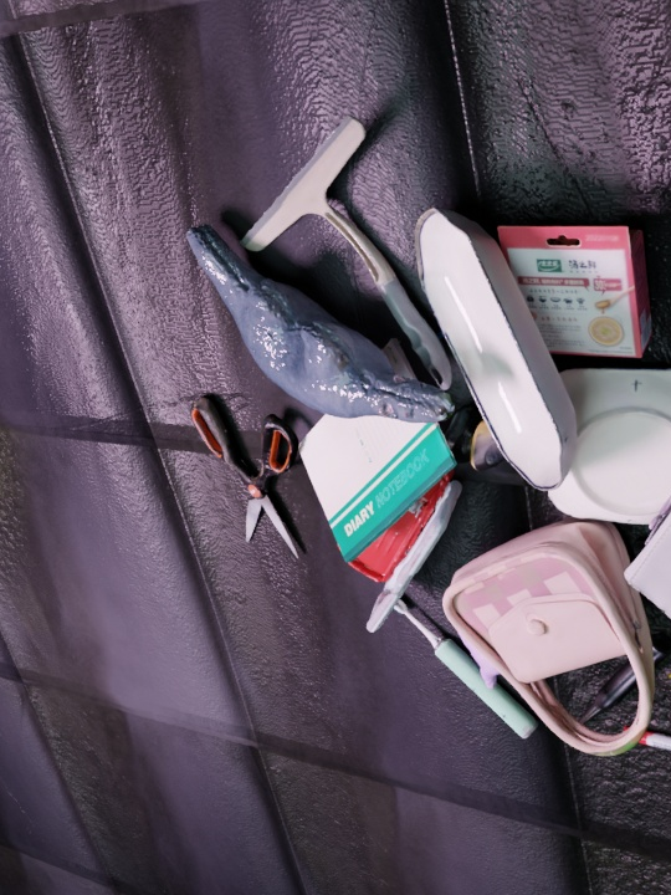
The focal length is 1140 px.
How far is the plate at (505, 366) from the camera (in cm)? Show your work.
Edge pixels: (429, 209), (559, 485)
Real size parallel to the image plane ~ 26.8 cm
Size in pixels = sqrt((559 - 429)**2 + (485 - 209)**2) = 305 px
Distance from the camera = focal length * real size / size in pixels = 1140 * 26.8 / 305 = 100.2 cm
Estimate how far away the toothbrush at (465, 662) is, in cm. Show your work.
Edge pixels: (396, 602), (533, 733)
Real size parallel to the image plane ~ 21.8 cm
Size in pixels = sqrt((533 - 396)**2 + (733 - 602)**2) = 190 px
Distance from the camera = focal length * real size / size in pixels = 1140 * 21.8 / 190 = 130.8 cm
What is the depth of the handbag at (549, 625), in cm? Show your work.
Edge pixels: (583, 521), (585, 754)
Real size parallel to the image plane ~ 23.2 cm
Size in pixels = sqrt((585 - 583)**2 + (754 - 521)**2) = 233 px
Distance from the camera = focal length * real size / size in pixels = 1140 * 23.2 / 233 = 113.5 cm
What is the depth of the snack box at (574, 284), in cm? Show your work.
Edge pixels: (499, 243), (643, 243)
Real size parallel to the image plane ~ 12.2 cm
Size in pixels = 643 - 499 = 144 px
Distance from the camera = focal length * real size / size in pixels = 1140 * 12.2 / 144 = 96.6 cm
